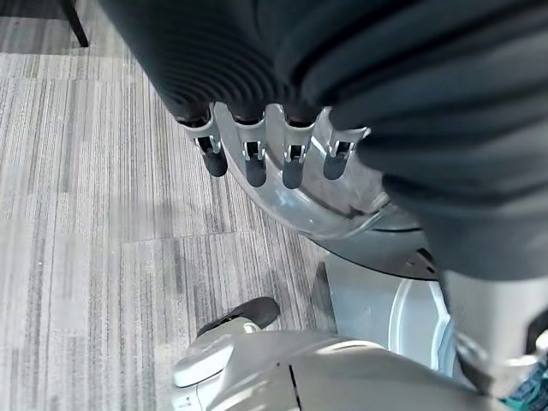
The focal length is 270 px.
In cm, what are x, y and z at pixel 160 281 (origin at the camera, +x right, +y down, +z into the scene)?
(-24.3, 12.3, 54.8)

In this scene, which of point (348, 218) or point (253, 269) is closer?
point (348, 218)

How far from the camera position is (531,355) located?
0.296 feet

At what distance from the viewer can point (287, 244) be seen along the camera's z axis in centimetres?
63.3

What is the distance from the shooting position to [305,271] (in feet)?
2.043

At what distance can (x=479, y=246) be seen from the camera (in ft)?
0.231

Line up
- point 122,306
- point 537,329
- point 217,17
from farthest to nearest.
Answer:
point 122,306
point 537,329
point 217,17

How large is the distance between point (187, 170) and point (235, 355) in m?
0.490

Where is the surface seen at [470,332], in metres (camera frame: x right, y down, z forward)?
(0.065, 0.038, 0.092)

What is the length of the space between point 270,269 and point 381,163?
0.548 meters

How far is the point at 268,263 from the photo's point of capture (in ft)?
1.999

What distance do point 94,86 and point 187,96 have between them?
75.5 centimetres

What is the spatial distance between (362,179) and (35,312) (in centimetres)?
60.9

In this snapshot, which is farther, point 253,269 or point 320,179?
point 253,269

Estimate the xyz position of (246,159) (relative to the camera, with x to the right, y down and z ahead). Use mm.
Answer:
(-21, -37, 163)

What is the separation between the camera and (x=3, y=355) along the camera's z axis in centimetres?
45.6

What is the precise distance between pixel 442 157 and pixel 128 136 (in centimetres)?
71.3

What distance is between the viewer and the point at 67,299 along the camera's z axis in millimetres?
504

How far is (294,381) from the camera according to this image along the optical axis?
140mm

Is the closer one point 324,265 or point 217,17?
point 217,17

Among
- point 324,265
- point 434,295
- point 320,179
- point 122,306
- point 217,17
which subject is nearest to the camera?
point 217,17

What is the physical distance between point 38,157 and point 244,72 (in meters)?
0.722

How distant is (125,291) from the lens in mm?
529
